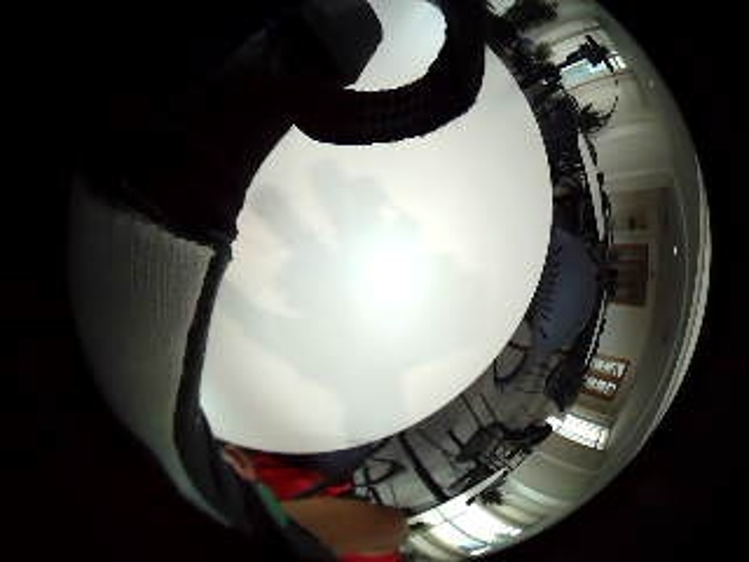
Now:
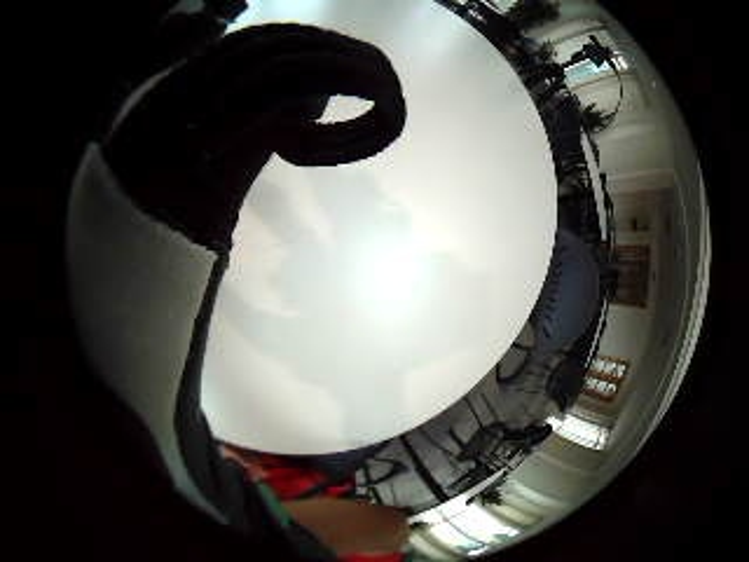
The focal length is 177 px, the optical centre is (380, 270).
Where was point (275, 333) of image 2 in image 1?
[274, 333]
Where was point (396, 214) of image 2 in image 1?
[393, 216]
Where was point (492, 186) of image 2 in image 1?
[488, 187]
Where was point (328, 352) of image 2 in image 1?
[327, 351]
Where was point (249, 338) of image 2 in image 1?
[249, 338]
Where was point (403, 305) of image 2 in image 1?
[400, 305]
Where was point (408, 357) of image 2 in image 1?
[405, 356]
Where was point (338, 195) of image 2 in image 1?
[336, 198]
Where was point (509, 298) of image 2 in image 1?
[505, 298]
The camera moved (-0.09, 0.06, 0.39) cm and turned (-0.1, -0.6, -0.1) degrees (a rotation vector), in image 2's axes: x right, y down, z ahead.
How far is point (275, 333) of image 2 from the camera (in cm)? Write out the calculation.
In image 1: (274, 333)
Lens distortion: too large to triangulate
Depth ≈ 13.5 cm
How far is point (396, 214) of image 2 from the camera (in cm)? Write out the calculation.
In image 1: (393, 216)
Lens distortion: small
Corrected for the turn = (393, 216) rotated by (0.1, 0.6, 0.1) degrees = (395, 216)
Shift in y = 216 - 214 = 2 px, too small to triangulate
Depth ≈ 16.0 cm
